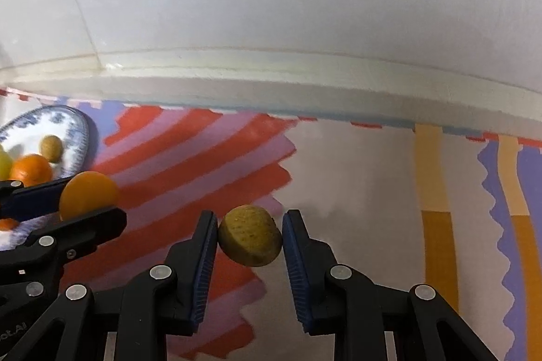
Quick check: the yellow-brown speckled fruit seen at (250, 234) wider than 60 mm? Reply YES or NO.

NO

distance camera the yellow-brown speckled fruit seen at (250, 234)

Roughly 11.6 cm from the viewpoint.

